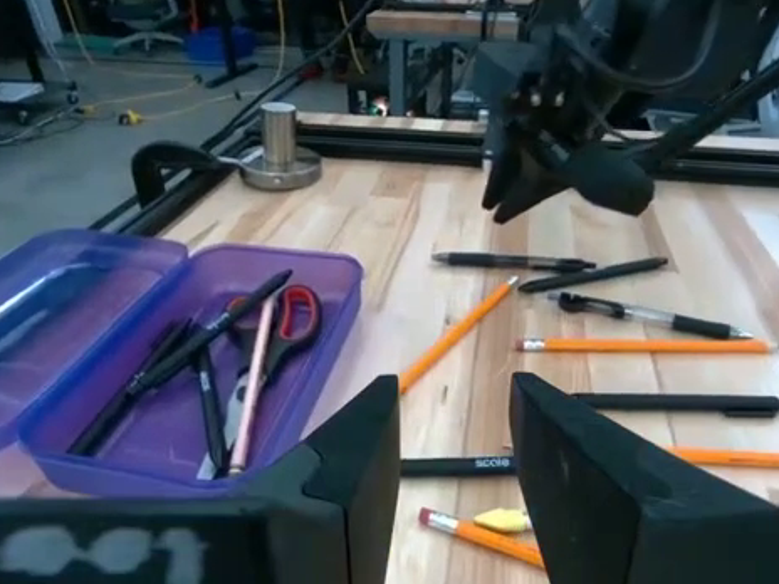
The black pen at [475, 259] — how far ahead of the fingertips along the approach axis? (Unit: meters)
Still 0.371m.
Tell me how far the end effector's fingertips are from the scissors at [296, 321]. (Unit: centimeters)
I estimate 31.4cm.
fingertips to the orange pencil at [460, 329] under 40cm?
Yep
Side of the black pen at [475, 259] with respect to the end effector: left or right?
Easy: right.
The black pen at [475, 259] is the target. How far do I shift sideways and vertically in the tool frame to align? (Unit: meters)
Shift 0.047m right and 0.072m down.
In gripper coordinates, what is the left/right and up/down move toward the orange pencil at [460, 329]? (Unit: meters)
You'd move 0.026m right and 0.100m down.
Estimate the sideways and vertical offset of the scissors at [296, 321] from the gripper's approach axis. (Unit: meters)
Shift 0.096m left and 0.096m down.
